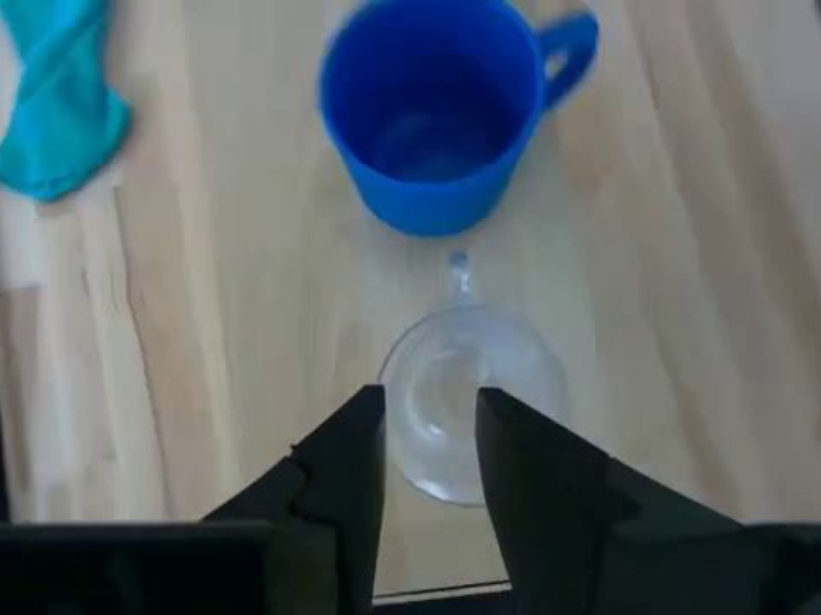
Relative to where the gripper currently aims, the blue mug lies two centimetres right and six centimetres up.
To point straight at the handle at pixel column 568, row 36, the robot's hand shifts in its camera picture up.
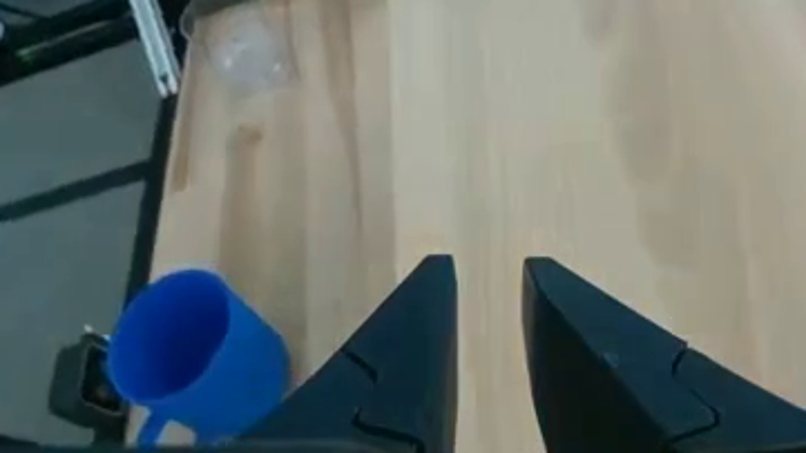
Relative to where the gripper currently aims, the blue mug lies fifteen centimetres left and twenty-two centimetres down.
